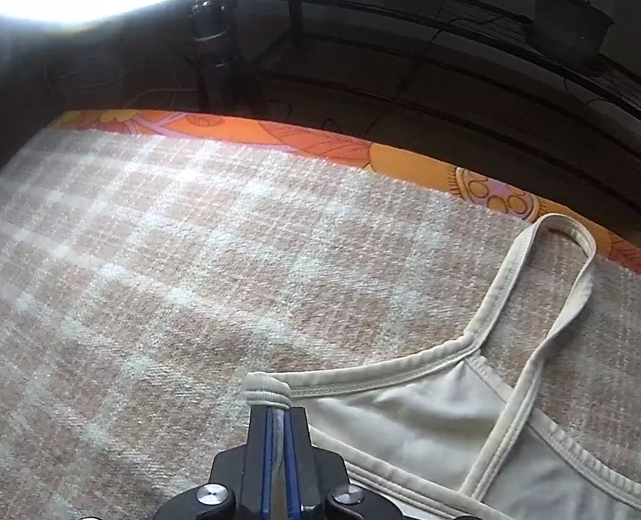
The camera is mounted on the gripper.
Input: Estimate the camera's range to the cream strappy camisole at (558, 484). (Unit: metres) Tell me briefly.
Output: About 0.125 meters.
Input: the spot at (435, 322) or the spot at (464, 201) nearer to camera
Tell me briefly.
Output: Going with the spot at (435, 322).
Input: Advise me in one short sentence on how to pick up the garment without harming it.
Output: Grip the fabric gently by a seamed edge and lift it slowly so it doesn't stretch or snag.
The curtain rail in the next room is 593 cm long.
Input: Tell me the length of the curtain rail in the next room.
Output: The curtain rail is 593 cm long.
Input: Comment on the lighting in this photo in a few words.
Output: Bright glare top left, dark background.
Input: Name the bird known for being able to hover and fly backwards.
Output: The hummingbird.
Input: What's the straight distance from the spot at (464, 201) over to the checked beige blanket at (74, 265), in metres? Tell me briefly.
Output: approx 0.229 meters
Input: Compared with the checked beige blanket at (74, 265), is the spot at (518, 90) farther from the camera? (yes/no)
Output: yes
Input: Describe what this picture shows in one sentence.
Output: A gripper with dark jaws holds the edge of a cream strappy garment lying on a checked beige cloth, with a bright orange patterned fabric along the far edge and a dark background behind.
